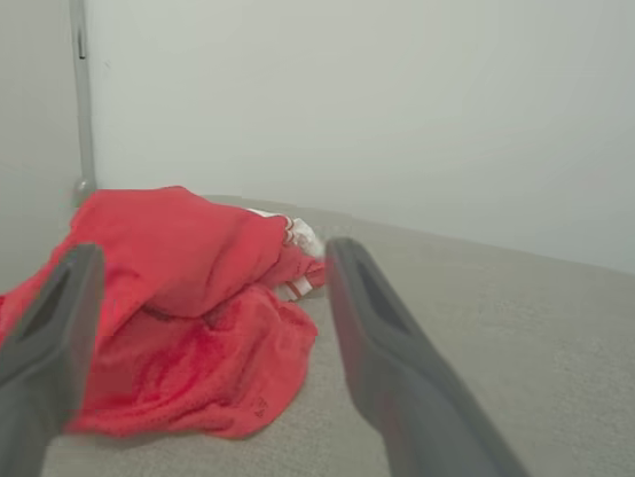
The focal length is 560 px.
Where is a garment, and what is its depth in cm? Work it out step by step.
Pixel: (186, 327)
Endpoints: (108, 436), (141, 190)
Span in the image = √((141 - 108)² + (436 - 190)²) = 248 px
Actual span ≈ 13.9 cm
Depth = focal length · actual span / span in the image = 560 · 13.9 / 248 = 31.4 cm
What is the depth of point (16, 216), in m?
0.784
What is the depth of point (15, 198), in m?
0.778
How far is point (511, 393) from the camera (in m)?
0.324
